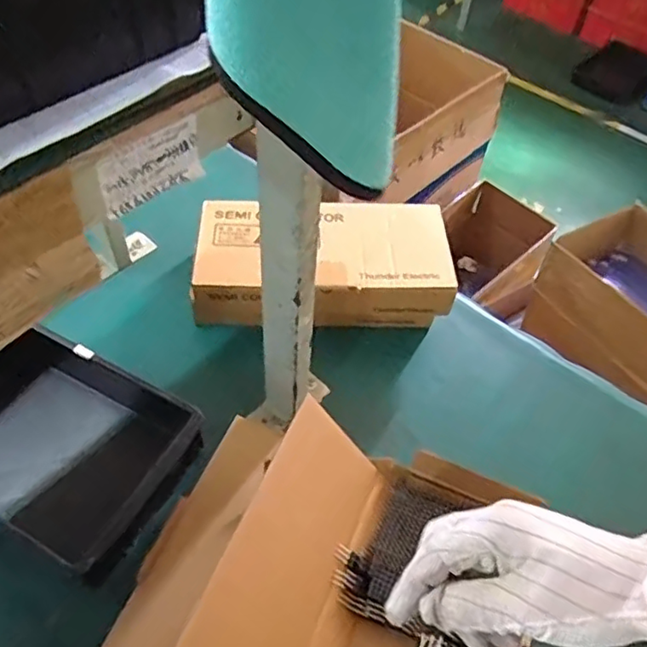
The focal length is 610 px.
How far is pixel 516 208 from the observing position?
1678mm

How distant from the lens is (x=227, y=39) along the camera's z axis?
0.241 metres

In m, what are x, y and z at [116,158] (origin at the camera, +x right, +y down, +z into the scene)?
(-0.132, -0.105, 0.385)

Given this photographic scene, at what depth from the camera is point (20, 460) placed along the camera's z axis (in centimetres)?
72.3

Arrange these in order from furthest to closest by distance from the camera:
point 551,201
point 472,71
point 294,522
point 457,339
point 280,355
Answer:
point 551,201, point 472,71, point 457,339, point 280,355, point 294,522

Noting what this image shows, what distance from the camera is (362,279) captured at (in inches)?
30.13

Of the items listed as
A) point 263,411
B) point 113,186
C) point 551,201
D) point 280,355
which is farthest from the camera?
point 551,201

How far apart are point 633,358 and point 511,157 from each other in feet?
4.625

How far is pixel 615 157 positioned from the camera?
251.2cm

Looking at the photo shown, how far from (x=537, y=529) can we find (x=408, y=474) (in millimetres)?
347

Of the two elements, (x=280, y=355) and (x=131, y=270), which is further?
(x=131, y=270)

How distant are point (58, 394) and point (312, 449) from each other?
0.366 meters

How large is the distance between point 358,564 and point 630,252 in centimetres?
96.3

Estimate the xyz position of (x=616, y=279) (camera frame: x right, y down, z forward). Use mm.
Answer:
(631, -94, 1304)

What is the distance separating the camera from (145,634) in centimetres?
57.3

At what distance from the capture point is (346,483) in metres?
0.640

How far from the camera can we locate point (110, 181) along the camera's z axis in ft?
1.283

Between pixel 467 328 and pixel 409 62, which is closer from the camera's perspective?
pixel 467 328

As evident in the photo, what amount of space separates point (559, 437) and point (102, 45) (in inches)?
26.71

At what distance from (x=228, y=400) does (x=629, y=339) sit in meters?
0.762

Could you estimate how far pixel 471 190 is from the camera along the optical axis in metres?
1.693

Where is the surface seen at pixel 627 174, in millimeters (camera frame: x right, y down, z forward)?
(1244, -611, 2478)

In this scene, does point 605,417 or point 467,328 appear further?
point 467,328
